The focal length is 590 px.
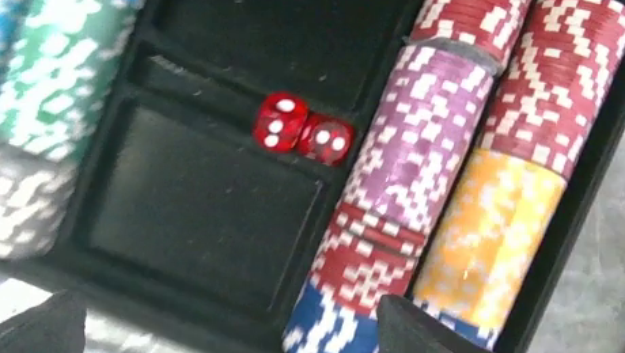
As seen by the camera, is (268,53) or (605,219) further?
(605,219)

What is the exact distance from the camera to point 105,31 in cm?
22.5

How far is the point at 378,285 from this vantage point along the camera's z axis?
0.23 m

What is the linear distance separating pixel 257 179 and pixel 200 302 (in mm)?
60

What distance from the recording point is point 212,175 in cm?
26.1

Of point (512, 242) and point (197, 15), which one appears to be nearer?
point (512, 242)

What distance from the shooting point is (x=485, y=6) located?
0.24 m

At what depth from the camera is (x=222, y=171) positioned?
262 millimetres

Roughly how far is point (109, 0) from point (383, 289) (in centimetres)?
15.4

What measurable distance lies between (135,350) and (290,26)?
16.5cm

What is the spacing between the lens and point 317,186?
0.27 metres

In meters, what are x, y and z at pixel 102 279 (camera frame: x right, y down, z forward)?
(-0.087, 0.042, 0.234)

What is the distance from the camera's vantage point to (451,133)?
23.6 centimetres

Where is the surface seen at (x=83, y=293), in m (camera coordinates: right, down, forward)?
(-0.092, 0.047, 0.224)

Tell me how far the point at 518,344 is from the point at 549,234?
4.8 centimetres

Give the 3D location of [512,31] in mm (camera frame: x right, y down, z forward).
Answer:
(76, -55, 243)

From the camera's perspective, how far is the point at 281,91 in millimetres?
259

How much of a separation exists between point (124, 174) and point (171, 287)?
0.06m

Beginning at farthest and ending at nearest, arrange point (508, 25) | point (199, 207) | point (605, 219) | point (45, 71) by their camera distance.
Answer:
1. point (605, 219)
2. point (199, 207)
3. point (508, 25)
4. point (45, 71)

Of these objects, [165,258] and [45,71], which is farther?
[165,258]

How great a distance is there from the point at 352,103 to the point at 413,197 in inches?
2.31

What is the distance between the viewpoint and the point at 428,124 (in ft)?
0.77

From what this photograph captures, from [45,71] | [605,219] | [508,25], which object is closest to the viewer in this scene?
[45,71]
